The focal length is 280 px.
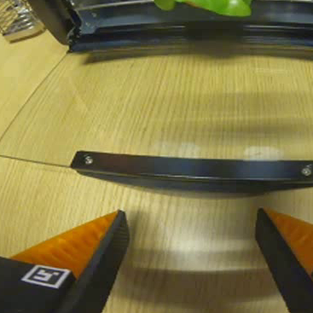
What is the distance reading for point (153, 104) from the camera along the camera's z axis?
0.242 meters

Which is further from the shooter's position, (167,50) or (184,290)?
(167,50)

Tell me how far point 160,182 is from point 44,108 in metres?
0.160

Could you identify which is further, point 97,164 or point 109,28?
point 109,28

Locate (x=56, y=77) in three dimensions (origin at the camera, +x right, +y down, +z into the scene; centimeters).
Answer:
(-11.7, -10.0, 29.5)

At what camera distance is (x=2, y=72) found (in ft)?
1.095

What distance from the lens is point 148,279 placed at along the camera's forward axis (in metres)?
0.169

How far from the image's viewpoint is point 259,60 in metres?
0.241

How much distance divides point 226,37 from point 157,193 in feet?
0.597

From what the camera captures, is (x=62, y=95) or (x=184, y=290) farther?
(x=62, y=95)

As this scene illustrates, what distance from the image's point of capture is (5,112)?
286mm

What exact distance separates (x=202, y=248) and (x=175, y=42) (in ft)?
0.710

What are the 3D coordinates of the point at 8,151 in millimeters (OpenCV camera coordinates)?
(-149, -1, 253)

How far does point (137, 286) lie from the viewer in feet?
0.551

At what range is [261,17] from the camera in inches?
9.16

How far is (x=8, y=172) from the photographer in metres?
0.239

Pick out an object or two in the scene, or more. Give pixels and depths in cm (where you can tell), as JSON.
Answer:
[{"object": "wire holder", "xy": [14, 13]}, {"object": "door handle", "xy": [199, 169], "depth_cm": 18.4}, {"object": "glass door", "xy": [190, 102]}]

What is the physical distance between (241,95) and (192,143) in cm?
6.7
